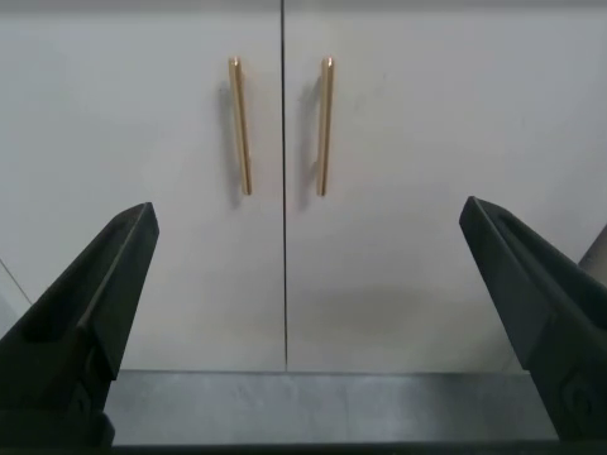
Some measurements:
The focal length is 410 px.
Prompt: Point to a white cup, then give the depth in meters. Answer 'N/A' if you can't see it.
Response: N/A

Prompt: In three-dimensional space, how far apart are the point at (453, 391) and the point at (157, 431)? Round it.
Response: It comes to 0.59 m.

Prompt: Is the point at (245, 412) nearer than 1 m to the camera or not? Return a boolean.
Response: True

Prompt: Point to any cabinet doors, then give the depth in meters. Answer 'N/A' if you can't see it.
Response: (132, 190), 0.42 m

